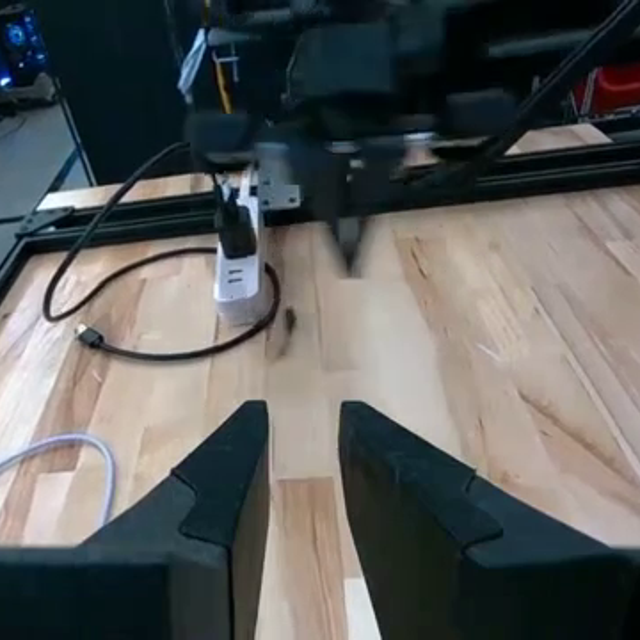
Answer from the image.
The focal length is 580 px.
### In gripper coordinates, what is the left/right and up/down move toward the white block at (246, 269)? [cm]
Left by 1.7 cm and down by 7.5 cm

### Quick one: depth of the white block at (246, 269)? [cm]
52.2 cm

